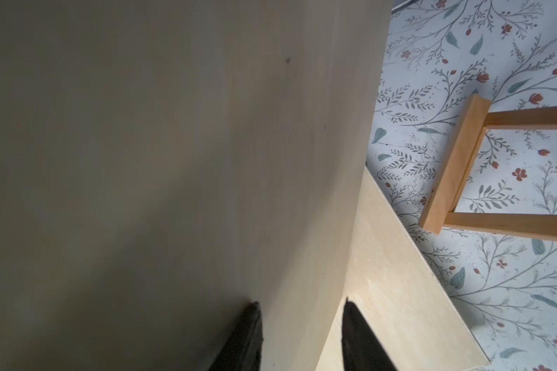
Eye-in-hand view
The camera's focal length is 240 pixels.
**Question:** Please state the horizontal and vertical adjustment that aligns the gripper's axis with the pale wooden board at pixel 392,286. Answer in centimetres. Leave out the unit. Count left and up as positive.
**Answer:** (-13.1, -20.0)

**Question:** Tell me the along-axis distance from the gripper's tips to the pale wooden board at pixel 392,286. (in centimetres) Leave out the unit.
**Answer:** 19.0

